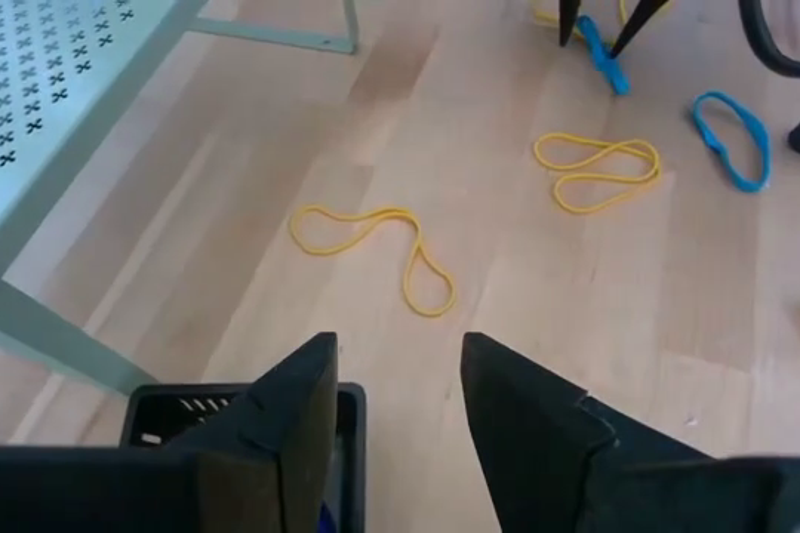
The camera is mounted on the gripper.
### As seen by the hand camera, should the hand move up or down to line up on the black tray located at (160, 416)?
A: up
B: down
B

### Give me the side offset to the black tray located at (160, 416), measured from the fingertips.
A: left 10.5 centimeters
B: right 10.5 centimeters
A

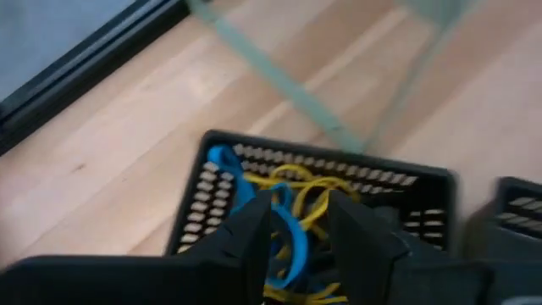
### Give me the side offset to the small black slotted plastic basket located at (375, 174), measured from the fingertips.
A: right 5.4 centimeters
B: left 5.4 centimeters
A

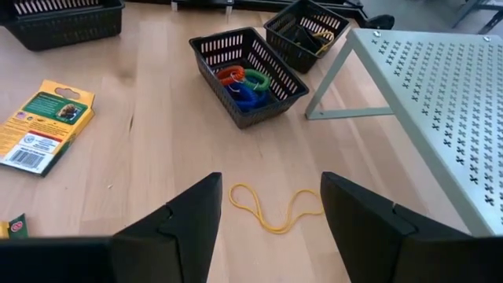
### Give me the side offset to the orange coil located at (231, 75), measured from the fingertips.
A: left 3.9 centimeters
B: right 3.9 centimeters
A

